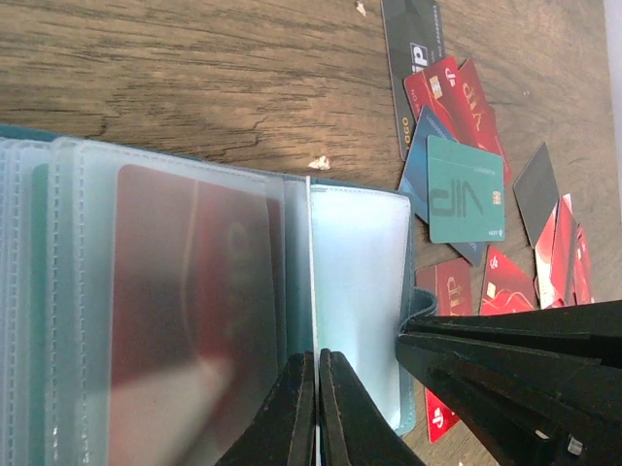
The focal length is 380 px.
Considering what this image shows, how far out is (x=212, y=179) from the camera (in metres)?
0.095

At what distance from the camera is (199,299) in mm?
94

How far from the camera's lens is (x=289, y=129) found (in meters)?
0.132

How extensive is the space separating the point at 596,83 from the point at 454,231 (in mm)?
416

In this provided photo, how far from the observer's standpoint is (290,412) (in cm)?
6.4

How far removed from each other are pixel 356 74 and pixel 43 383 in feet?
0.478

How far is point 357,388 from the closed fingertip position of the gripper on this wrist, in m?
0.025

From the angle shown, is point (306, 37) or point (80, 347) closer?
point (80, 347)

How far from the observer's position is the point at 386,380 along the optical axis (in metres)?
0.152

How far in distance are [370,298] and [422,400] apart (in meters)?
0.074

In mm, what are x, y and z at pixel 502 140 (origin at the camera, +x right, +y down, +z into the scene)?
(128, -66, 258)

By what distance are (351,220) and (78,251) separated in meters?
0.085

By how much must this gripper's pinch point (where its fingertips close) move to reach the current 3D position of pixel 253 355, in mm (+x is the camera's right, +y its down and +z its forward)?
(-18, -1, 11)

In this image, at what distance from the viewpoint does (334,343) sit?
0.425ft

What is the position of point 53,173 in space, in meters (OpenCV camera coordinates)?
(-0.049, -0.012, 0.071)

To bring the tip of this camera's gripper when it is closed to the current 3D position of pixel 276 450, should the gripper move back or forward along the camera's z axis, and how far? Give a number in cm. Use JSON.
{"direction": "back", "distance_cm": 4.1}

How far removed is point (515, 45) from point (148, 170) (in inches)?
11.93

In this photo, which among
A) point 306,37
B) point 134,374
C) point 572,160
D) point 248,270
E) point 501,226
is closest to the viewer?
point 134,374

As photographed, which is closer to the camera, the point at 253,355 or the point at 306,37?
the point at 253,355

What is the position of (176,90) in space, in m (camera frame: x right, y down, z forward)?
(-0.038, -0.040, 0.105)

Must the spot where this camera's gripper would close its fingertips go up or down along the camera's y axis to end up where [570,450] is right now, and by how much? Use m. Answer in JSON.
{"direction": "down", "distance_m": 0.032}

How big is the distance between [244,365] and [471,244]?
0.159 meters

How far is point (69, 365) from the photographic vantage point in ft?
0.246

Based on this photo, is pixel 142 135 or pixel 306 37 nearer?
pixel 142 135

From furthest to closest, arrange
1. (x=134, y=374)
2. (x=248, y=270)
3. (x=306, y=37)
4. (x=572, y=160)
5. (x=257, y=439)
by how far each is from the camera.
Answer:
(x=572, y=160) > (x=306, y=37) > (x=248, y=270) > (x=134, y=374) > (x=257, y=439)

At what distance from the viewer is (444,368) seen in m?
0.139

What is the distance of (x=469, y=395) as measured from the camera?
0.469ft
